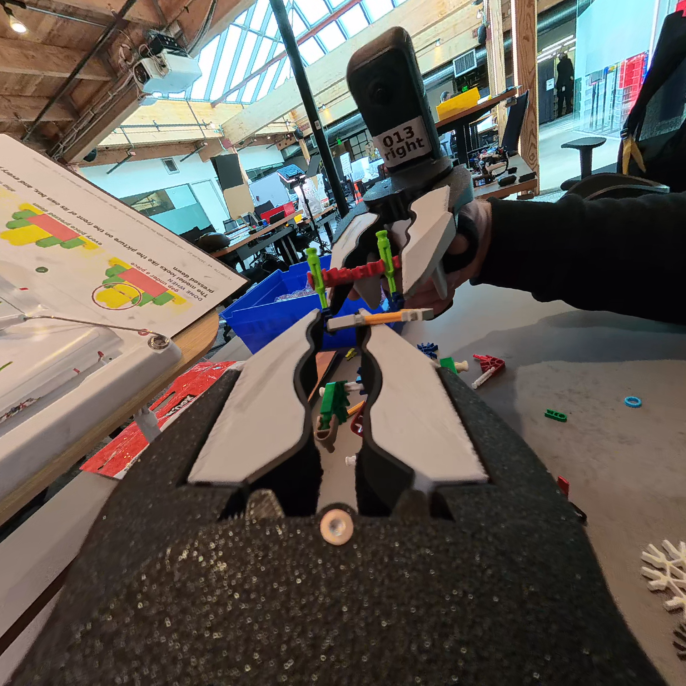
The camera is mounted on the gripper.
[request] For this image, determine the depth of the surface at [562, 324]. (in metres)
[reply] Around 0.334 metres
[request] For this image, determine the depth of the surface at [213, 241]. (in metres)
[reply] Around 2.057 metres
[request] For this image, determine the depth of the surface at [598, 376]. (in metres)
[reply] Around 0.260 metres
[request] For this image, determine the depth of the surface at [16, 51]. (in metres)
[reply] Around 3.242 metres
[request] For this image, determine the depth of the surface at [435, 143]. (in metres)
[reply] Around 0.228 metres
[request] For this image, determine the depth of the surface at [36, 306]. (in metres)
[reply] Around 0.189 metres
